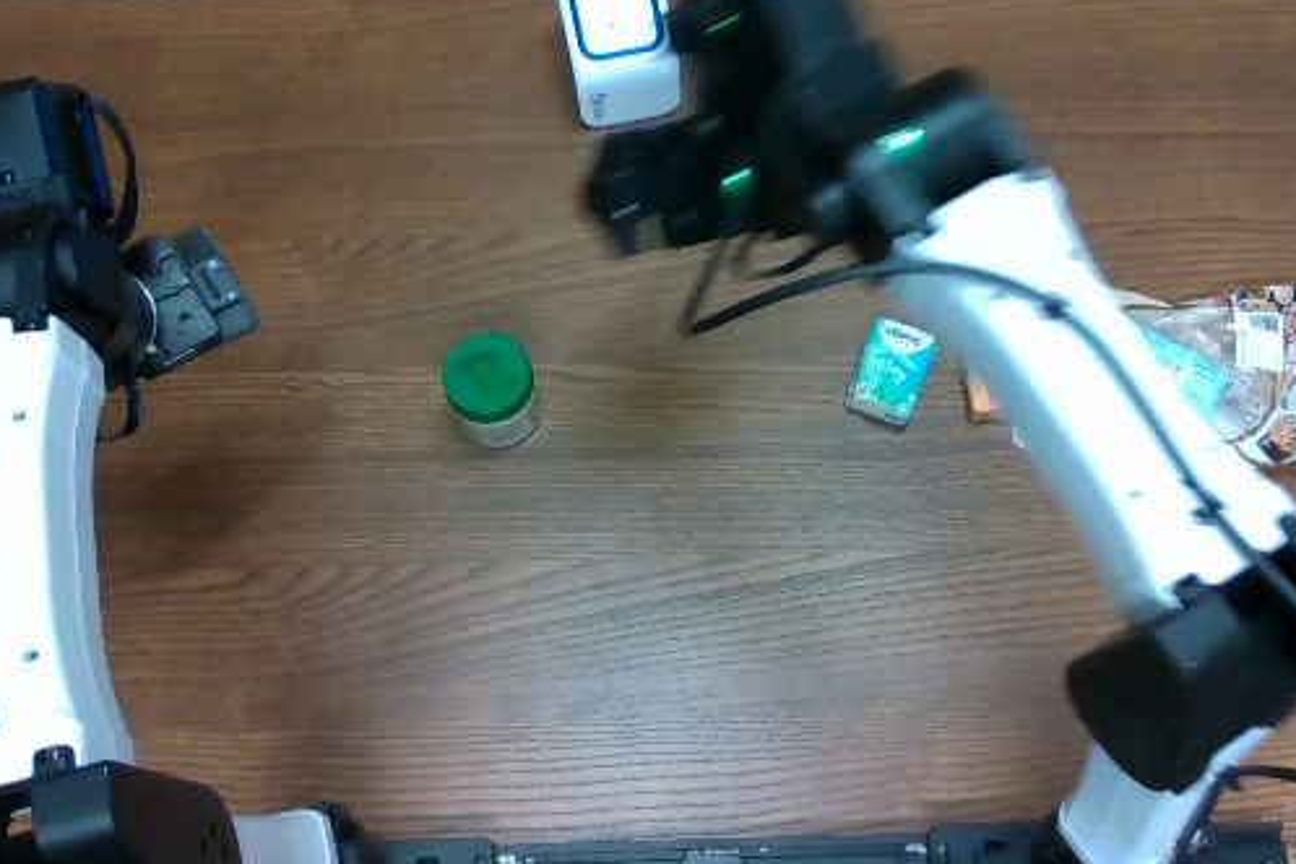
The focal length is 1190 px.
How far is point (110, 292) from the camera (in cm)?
51.2
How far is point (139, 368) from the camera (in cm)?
65.1
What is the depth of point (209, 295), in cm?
68.3
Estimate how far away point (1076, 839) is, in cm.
66.9
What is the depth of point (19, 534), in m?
0.425
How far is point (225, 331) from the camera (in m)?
0.683
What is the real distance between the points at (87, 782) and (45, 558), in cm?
8.5
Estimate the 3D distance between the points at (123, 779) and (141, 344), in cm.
28.4
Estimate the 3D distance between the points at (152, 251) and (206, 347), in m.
0.060
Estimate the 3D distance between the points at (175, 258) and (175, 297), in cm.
2.2
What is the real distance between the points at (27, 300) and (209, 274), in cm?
22.5
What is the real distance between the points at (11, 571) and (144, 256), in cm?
28.0
